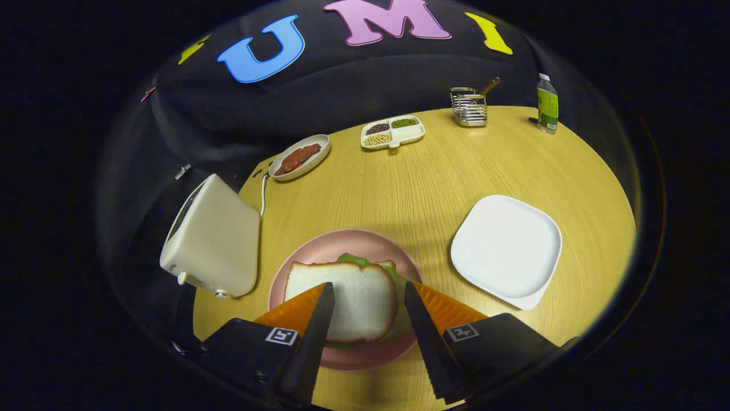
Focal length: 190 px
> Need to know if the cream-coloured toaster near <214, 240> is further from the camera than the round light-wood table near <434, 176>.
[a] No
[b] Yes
a
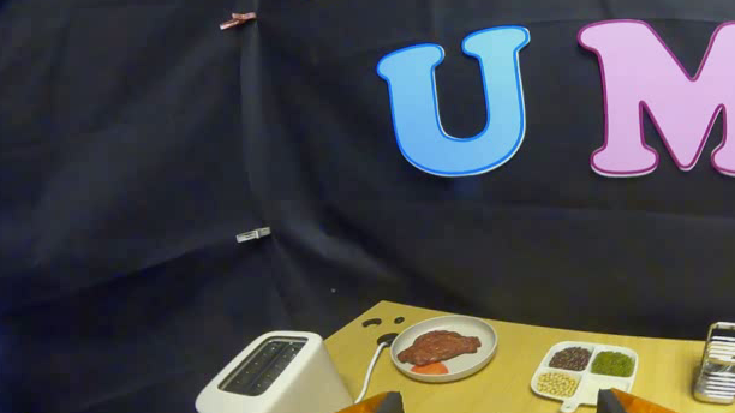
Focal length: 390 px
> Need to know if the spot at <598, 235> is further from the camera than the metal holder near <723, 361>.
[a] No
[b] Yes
b
